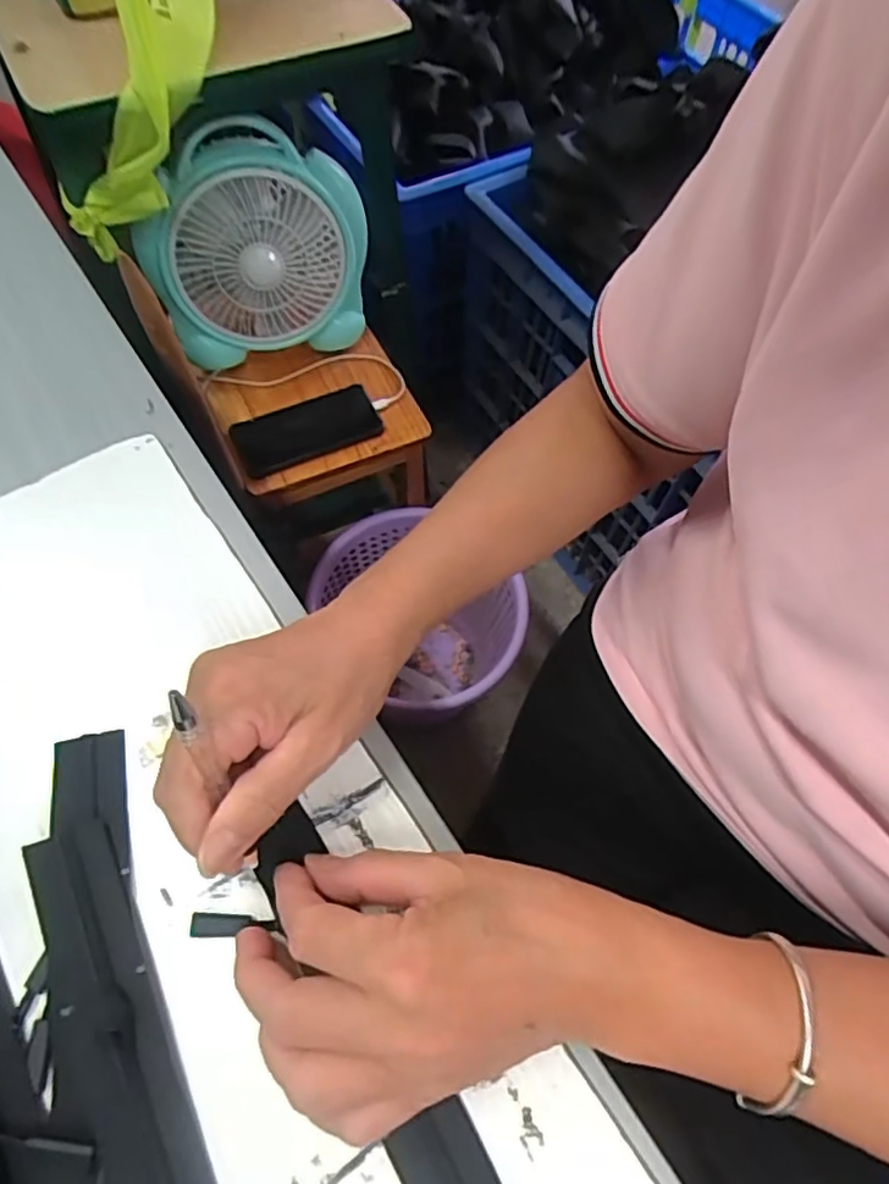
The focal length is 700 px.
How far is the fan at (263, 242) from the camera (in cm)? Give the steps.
Edges: (229, 115), (229, 369)
Real span ≈ 28.4 cm
Apparent span = 369 - 115 = 254 px
Distance = focal length × real span / apparent span = 700 × 28.4 / 254 = 78.3 cm
